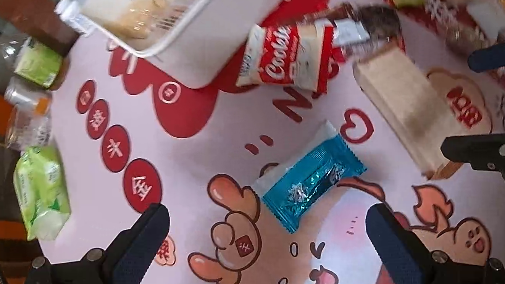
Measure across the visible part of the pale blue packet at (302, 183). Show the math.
Real span: about 7.6 cm
Opposite edges: (271, 210), (347, 145)
Span in the image = sqrt((347 - 271)^2 + (210 - 145)^2) = 100 px
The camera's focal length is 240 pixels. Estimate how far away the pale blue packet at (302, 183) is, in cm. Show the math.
Distance from the camera = focal length * real span / span in the image = 240 * 7.6 / 100 = 18.2 cm
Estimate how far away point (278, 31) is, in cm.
20.5
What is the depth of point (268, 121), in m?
0.208
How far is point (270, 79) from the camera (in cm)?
20.1
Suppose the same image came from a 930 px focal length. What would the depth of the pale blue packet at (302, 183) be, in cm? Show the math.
Distance from the camera = focal length * real span / span in the image = 930 * 7.6 / 100 = 70.7 cm
